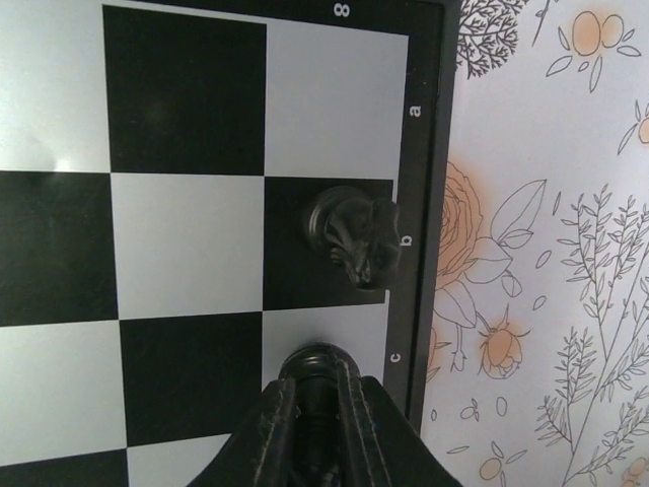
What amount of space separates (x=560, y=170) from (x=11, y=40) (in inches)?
5.86

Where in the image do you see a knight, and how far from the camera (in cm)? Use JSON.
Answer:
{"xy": [357, 236], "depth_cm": 8.4}

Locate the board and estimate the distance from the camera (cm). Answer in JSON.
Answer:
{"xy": [17, 245], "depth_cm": 8.5}

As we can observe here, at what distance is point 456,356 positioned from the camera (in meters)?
0.14

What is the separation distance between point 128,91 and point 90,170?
0.057 feet

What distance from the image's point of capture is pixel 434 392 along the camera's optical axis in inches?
5.69

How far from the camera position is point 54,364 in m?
0.09

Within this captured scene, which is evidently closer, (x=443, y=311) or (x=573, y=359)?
(x=443, y=311)

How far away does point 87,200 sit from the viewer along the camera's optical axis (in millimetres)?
87

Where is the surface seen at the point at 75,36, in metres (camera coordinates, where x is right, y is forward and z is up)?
(-0.047, 0.081, 0.039)

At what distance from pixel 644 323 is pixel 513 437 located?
68 millimetres

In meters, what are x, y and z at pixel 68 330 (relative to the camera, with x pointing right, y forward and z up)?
(-0.054, 0.091, -0.018)

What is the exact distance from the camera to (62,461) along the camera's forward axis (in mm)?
96

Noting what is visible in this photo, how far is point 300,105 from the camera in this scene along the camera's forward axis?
0.316ft

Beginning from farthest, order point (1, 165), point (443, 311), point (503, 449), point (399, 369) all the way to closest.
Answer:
1. point (503, 449)
2. point (443, 311)
3. point (399, 369)
4. point (1, 165)

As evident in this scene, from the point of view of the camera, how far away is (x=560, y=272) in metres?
0.15

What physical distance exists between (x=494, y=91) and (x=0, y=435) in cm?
15.2

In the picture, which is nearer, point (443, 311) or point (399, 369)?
point (399, 369)

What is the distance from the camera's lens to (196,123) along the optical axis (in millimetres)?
91
